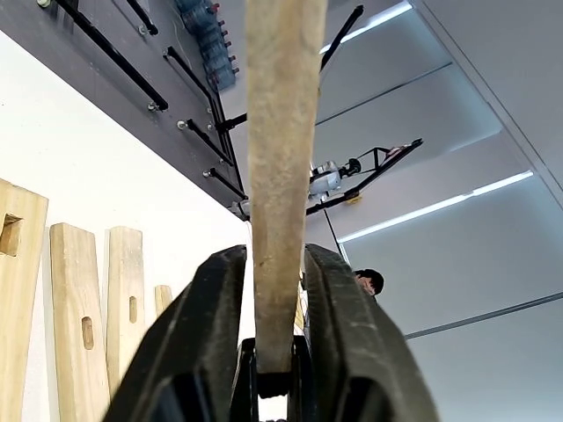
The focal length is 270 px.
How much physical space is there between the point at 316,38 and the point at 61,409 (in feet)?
1.085

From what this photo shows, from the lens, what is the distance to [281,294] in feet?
0.262

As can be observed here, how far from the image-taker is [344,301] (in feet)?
0.200

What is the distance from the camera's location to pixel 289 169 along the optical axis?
0.063m

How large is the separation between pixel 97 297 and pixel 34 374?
0.087 meters

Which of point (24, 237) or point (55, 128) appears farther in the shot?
point (55, 128)

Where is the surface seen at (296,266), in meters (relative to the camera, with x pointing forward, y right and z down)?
(0.077, 0.004, 0.011)

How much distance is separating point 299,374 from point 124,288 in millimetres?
303

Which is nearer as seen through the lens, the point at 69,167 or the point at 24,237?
the point at 24,237

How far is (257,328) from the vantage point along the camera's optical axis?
0.085 m

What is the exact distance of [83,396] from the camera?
0.248 m

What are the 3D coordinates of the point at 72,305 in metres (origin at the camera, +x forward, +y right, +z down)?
(0.261, -0.204, 0.074)

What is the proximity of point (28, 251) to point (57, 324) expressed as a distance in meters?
0.074

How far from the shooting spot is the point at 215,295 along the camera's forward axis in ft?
0.215

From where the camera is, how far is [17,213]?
0.229 metres

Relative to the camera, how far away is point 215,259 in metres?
0.084

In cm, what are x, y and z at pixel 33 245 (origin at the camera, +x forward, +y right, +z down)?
(23.4, -21.8, 1.4)

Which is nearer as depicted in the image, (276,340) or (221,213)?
(276,340)

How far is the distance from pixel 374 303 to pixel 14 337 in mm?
266

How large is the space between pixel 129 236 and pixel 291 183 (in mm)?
354

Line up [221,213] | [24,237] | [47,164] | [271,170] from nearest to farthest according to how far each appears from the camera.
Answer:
[271,170]
[24,237]
[47,164]
[221,213]

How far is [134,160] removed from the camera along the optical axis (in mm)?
445

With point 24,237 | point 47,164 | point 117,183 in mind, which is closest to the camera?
point 24,237
